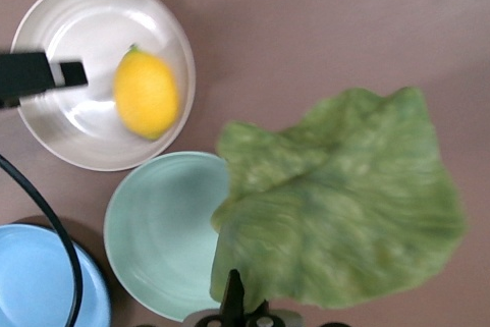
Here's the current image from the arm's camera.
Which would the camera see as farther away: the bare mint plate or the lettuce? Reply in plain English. The bare mint plate sits farther back.
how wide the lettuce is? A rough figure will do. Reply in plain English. Somewhere near 91 millimeters.
